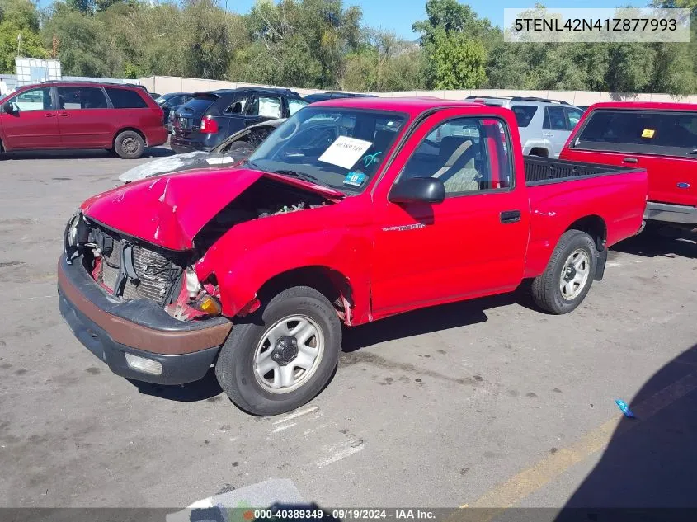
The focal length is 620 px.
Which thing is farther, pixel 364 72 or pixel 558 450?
pixel 364 72

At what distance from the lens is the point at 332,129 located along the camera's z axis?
4734 millimetres

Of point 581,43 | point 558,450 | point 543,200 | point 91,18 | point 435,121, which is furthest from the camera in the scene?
point 91,18

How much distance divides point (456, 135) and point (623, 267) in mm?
4117

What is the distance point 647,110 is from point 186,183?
6.83 meters

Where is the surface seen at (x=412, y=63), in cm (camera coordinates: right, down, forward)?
(538, -1670, 5256)

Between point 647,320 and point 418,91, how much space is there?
3915cm

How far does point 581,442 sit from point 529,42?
4684 cm

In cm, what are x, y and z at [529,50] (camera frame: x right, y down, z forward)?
(1333, -1552, 4578)

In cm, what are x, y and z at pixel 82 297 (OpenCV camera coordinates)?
(-164, 22, 383)

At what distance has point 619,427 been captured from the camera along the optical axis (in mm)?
3986

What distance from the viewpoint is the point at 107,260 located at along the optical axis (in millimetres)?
4109

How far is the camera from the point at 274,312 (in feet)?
12.0

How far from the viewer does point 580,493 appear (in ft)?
11.0

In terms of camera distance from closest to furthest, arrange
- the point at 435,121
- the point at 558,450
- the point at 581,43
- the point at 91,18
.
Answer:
the point at 558,450
the point at 435,121
the point at 581,43
the point at 91,18

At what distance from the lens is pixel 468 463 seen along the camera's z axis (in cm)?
354

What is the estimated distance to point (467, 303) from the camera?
239 inches

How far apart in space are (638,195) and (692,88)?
42948mm

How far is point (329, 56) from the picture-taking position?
46.3 m

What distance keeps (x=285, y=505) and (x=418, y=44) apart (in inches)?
2792

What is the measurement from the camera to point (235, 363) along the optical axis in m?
3.59

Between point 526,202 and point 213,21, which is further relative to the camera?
point 213,21

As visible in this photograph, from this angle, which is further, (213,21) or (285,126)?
(213,21)
